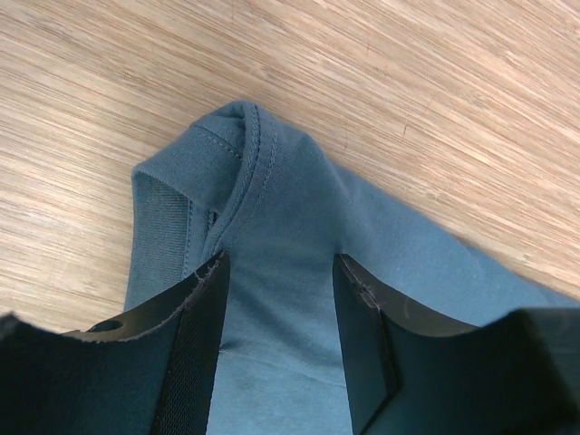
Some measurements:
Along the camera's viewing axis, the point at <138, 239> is 14.4 cm out.
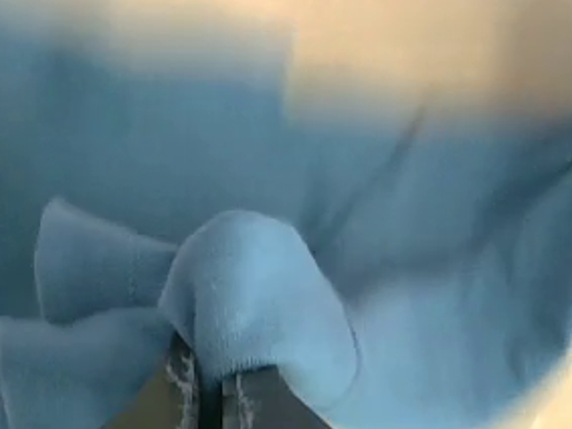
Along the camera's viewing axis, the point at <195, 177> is 38.0 cm out.
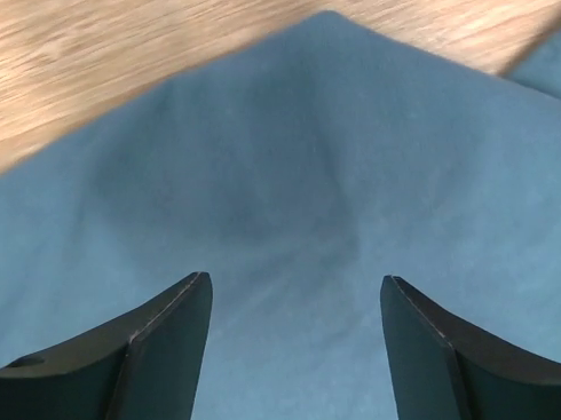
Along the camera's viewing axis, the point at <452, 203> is 16.8 cm out.
